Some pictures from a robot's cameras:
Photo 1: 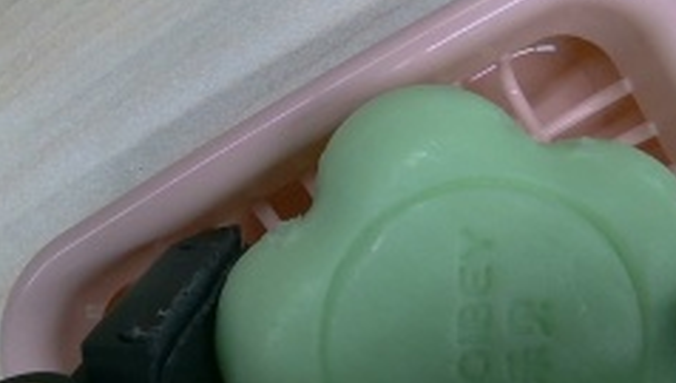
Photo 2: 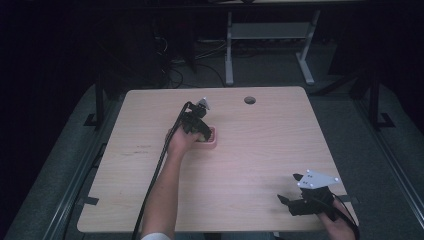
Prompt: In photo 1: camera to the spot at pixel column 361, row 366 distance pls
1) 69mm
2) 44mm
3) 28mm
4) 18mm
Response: 1)

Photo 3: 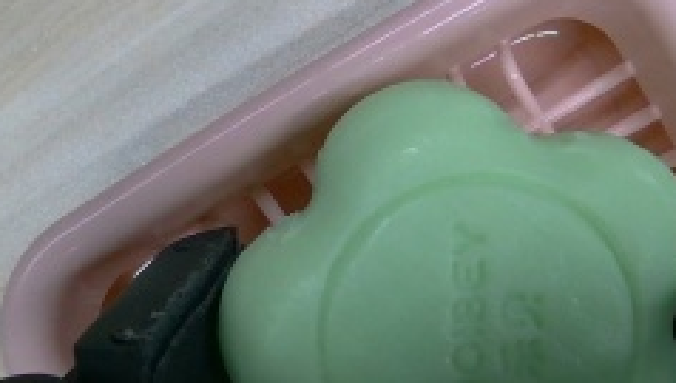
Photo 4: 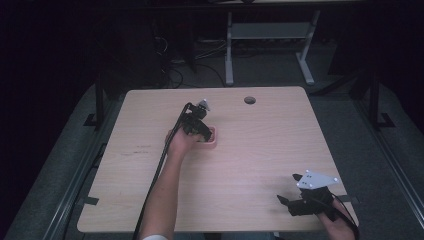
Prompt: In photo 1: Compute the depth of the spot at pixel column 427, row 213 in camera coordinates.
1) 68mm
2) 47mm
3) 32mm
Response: 1)

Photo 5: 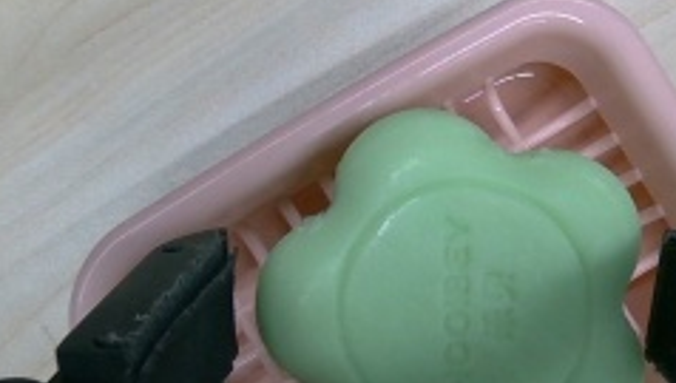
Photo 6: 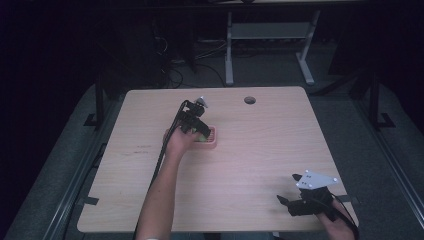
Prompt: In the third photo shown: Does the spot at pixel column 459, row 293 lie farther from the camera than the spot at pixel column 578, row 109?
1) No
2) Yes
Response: 1)

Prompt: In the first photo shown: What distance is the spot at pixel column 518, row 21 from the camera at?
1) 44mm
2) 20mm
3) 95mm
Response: 3)

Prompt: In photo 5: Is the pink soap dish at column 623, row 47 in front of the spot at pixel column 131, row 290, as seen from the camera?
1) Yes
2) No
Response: 2)

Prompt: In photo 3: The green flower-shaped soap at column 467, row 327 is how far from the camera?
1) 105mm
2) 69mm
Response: 2)

